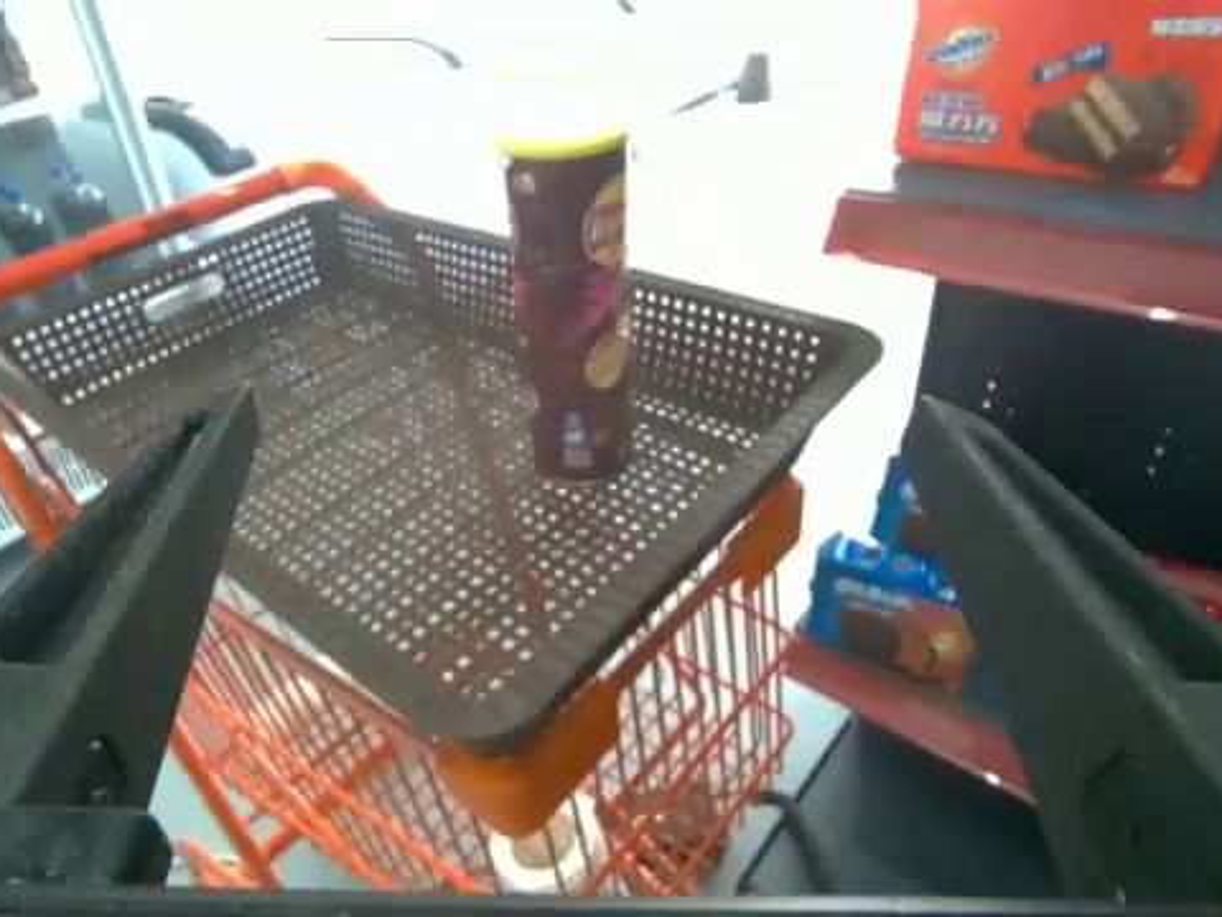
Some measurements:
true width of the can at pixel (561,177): 2.4 inches.
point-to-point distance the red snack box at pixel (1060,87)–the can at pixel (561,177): 12.9 inches.
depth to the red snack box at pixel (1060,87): 19.7 inches.
